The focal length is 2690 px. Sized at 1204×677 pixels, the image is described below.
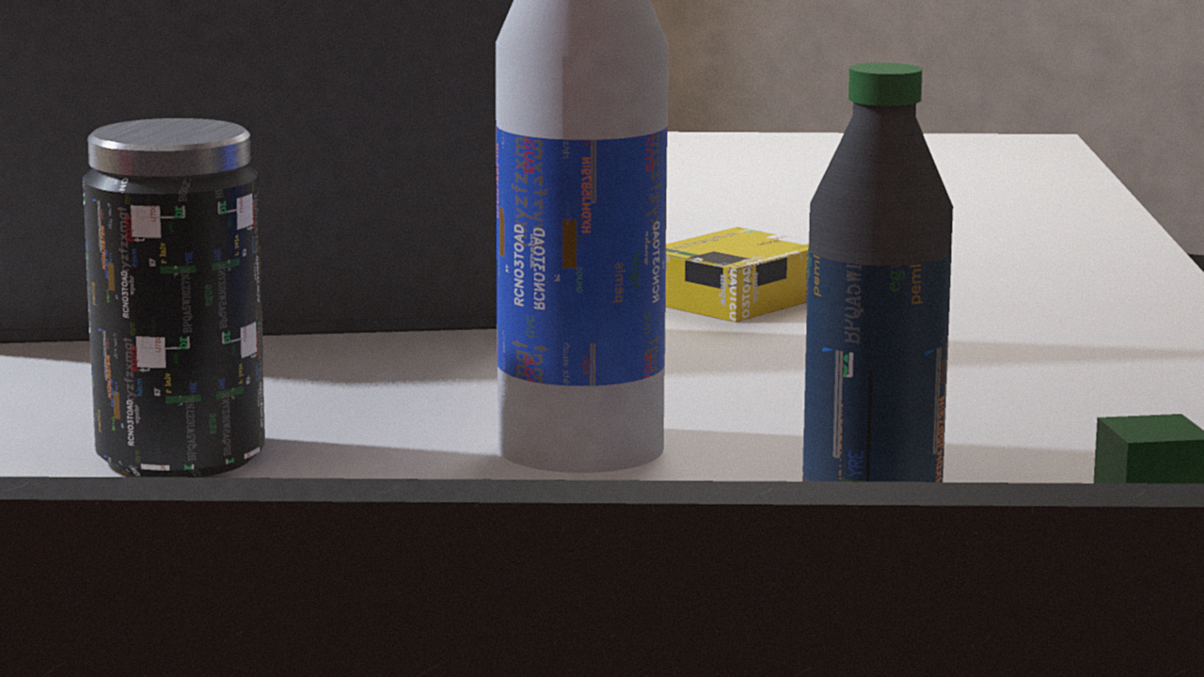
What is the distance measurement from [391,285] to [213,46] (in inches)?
6.36

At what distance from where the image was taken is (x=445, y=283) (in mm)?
1424

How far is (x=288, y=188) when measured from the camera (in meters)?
1.388

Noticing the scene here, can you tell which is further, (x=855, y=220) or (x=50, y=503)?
(x=855, y=220)

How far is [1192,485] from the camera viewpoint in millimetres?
726

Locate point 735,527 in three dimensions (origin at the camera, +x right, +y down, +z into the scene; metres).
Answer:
(0.035, 0.050, 0.711)

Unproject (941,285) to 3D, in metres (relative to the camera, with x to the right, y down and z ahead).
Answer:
(0.140, -0.022, 1.108)

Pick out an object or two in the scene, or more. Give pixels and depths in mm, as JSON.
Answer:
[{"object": "box", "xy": [736, 274], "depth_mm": 1449}, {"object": "laptop", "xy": [325, 149], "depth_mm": 1382}]

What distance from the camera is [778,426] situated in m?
1.267

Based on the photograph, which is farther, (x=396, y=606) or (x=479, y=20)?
(x=479, y=20)

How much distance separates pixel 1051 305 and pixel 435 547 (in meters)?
0.843

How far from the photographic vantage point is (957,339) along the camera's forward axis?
1.424 m

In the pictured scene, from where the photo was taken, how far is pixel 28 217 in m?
1.376

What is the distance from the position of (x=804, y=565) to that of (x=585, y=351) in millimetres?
475

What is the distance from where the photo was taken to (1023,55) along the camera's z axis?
186.11 inches

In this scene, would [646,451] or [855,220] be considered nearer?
[855,220]

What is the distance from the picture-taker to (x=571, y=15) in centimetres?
115.1

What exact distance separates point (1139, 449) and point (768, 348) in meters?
0.323
